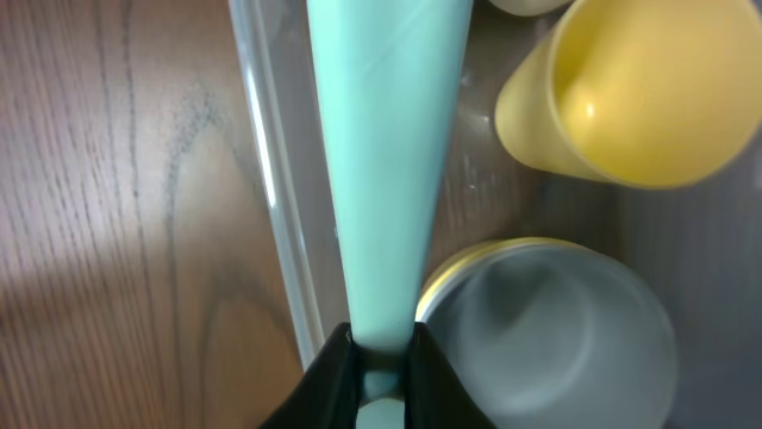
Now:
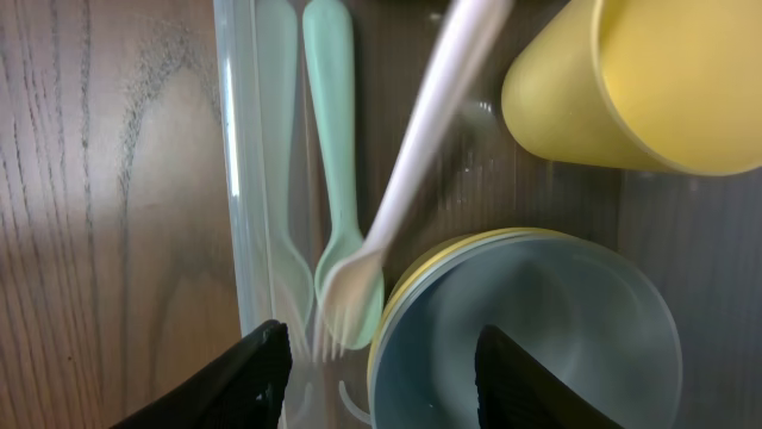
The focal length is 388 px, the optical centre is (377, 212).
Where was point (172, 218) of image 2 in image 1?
[209, 252]
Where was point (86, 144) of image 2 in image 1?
[136, 195]
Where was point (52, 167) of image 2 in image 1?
[112, 216]
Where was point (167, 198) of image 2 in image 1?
[204, 235]
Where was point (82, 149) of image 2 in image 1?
[134, 199]
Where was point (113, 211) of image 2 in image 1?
[162, 249]
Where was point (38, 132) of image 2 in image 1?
[100, 188]
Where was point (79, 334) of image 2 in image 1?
[142, 351]
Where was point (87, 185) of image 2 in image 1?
[140, 228]
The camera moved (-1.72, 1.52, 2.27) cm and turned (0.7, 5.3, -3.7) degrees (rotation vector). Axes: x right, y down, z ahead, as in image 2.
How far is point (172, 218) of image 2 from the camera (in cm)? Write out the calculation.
Match in image 1: (209, 252)
Lens distortion: small
Without the rotation = (209, 252) rotated by (-0.7, -5.3, 3.7) degrees = (162, 246)
Parallax in y = 246 - 218 = 28 px
Pixels from centre = 246 - 212 = 34 px
Depth = (focal length × move down - pixels from centre × move ahead) / parallax = (388 × 1.52 - 34 × 2.27) / 28 = (589.76 - 77.18) / 28 = 512.58 / 28 = 18.3 cm
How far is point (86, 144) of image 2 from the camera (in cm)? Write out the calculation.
Match in image 1: (136, 195)
Lens distortion: small
Without the rotation = (136, 195) rotated by (-0.7, -5.3, 3.7) degrees = (85, 181)
Parallax in y = 181 - 144 = 37 px
Pixels from centre = 181 - 212 = -31 px
Depth = (focal length × move down - pixels from centre × move ahead) / parallax = (388 × 1.52 - (-31) × 2.27) / 37 = (589.76 - (-70.37)) / 37 = 660.13 / 37 = 17.8 cm
